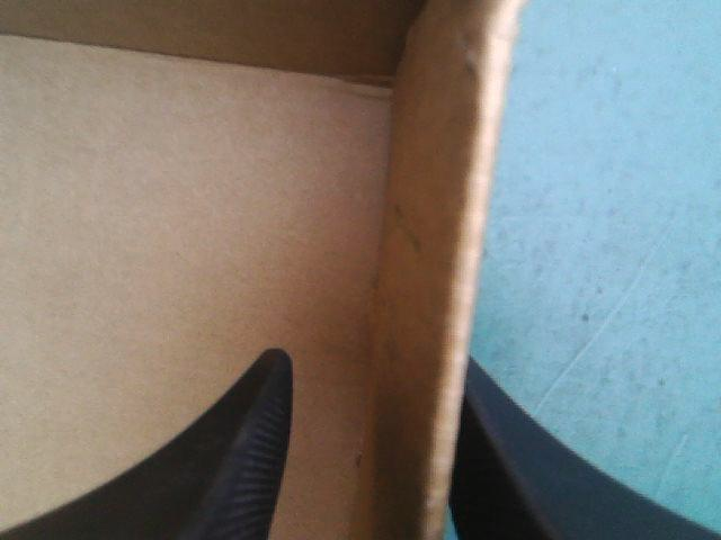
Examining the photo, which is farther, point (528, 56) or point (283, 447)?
point (528, 56)

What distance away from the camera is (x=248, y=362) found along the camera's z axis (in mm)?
173

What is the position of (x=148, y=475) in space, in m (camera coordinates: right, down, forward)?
(-0.027, 0.030, 0.073)

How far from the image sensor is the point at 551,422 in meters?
0.174

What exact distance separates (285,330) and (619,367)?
0.103 metres

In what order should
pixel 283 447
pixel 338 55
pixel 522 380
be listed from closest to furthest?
pixel 283 447, pixel 338 55, pixel 522 380

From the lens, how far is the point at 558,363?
173mm

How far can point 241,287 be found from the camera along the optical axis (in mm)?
172

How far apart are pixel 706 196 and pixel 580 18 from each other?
6.6 centimetres

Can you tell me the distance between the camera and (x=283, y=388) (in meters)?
0.109

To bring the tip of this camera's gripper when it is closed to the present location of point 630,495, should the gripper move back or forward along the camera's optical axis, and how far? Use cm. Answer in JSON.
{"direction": "back", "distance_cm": 5.2}

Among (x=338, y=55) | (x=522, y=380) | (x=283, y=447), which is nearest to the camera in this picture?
(x=283, y=447)

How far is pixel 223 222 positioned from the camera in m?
0.171

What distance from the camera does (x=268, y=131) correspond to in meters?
0.169

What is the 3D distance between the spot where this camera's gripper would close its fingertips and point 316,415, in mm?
58

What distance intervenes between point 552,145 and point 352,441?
0.361ft

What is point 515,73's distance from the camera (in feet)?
0.551

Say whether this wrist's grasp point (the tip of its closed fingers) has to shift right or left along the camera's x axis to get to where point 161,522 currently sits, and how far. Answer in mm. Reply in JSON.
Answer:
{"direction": "left", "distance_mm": 23}

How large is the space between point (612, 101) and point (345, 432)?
5.10 inches

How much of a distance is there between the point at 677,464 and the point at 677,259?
0.210ft

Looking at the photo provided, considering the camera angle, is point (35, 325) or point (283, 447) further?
point (35, 325)

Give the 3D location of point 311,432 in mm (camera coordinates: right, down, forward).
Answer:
(-15, 59, 175)

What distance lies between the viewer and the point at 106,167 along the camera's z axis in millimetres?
170

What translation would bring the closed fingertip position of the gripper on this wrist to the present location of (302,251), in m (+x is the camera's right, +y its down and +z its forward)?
(-0.019, -0.030, 0.049)

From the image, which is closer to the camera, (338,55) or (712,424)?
(338,55)

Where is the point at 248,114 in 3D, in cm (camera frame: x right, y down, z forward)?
(-3.3, -3.9, 16.9)
